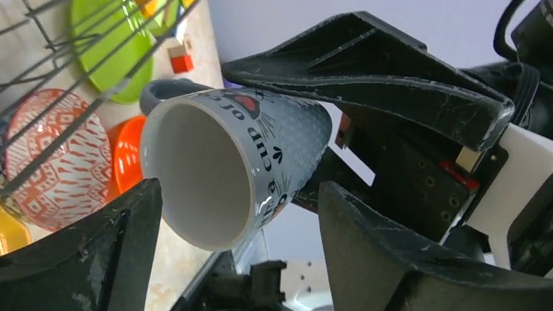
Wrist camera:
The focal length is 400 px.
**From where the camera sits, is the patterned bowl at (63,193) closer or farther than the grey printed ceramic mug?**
Farther

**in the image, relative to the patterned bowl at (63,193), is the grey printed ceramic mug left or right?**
Right

